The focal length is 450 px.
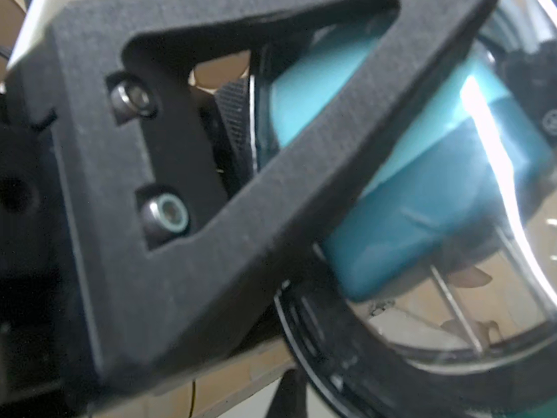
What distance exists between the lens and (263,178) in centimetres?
7.2

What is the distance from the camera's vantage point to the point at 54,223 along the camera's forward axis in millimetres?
81

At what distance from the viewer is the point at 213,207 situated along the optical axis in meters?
0.085

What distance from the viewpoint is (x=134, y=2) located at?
0.276 ft

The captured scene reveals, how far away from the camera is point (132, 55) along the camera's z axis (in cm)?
8.4

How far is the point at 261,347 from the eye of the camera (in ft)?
0.335

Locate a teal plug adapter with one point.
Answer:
[424,176]
